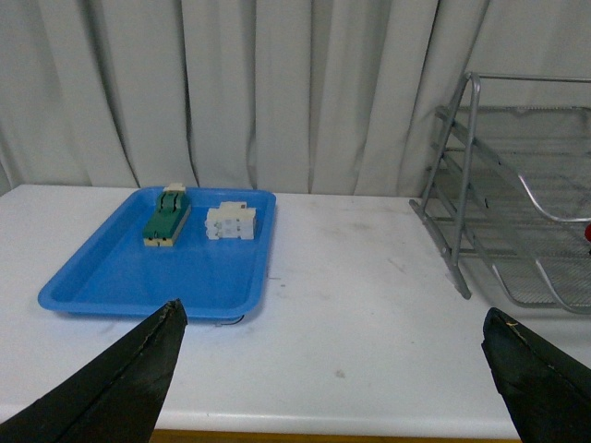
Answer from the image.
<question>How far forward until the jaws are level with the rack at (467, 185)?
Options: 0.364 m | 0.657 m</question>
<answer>0.364 m</answer>
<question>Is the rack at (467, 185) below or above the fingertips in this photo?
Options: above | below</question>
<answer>above</answer>
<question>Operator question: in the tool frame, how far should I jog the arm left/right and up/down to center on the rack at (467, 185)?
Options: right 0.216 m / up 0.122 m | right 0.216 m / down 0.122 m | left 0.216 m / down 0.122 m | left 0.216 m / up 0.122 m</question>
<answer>right 0.216 m / down 0.122 m</answer>
